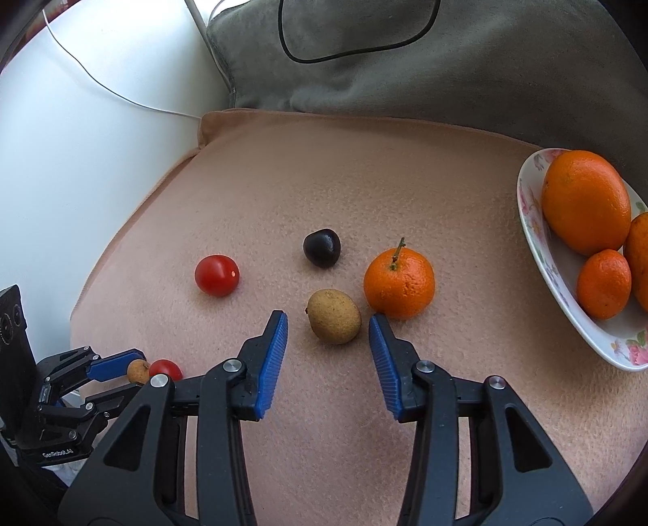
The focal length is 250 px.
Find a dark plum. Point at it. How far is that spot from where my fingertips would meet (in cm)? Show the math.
Where the fingertips would meet: at (327, 323), depth: about 12.9 cm
Dark plum: at (322, 248), depth: about 15.2 cm
Ahead = object depth - fingertip depth = 15.2 - 12.9 = 2.3 cm
Right of the fingertips: about -0.3 cm
Down from the fingertips: about -4.1 cm
Distance = sqrt(ahead^2 + right^2 + down^2) = sqrt(2.3^2 + (-0.3)^2 + (-4.1)^2) = 4.7 cm
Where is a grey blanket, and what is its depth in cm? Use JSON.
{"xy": [446, 73], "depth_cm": 14.1}
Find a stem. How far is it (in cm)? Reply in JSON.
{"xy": [395, 258], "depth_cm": 11.7}
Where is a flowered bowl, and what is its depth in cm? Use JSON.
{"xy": [539, 259], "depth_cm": 8.9}
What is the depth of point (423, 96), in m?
0.174
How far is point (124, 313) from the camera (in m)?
0.185
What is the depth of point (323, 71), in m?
0.220
